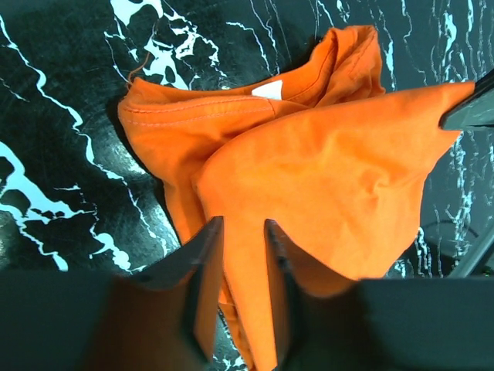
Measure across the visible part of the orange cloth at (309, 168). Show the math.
Physical size ≈ 22.5 cm
Edges: (180, 237), (472, 82)
Size in the image = sqrt((472 - 180)^2 + (237 - 82)^2) = 331 px
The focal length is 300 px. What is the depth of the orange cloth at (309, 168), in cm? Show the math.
Distance = focal length * physical size / size in the image = 300 * 22.5 / 331 = 20.4 cm
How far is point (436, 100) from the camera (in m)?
0.205
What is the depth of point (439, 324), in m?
0.031
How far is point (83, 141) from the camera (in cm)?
16.1
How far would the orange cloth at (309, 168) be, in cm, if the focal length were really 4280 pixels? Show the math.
Distance = focal length * physical size / size in the image = 4280 * 22.5 / 331 = 290.9 cm
